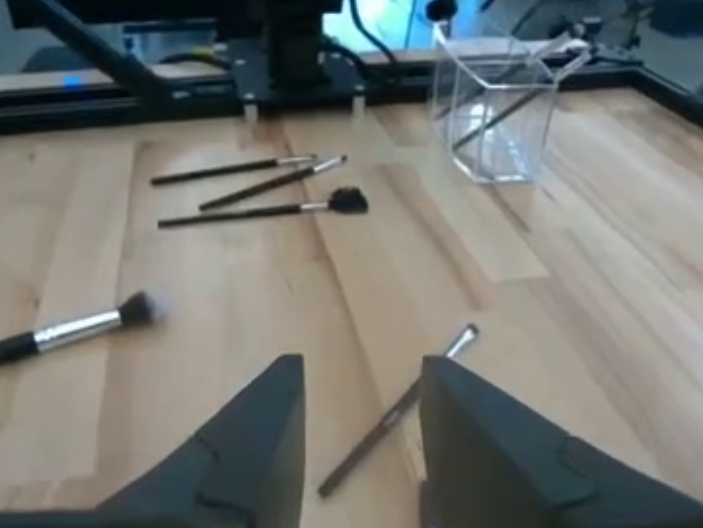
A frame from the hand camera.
Operator: Can the camera see the largest brush right now?
Robot: Yes
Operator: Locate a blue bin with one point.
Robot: Not in view
Operator: From where this photo was taken, how far away is the spot at (306, 189)?
Robot: 496 millimeters
Operator: Locate a thin silver-tipped brush with one point.
Robot: (396, 410)
Operator: Estimate the extra distance from the camera to the spot at (86, 45) compared with the spot at (129, 456).
Robot: 270 millimeters
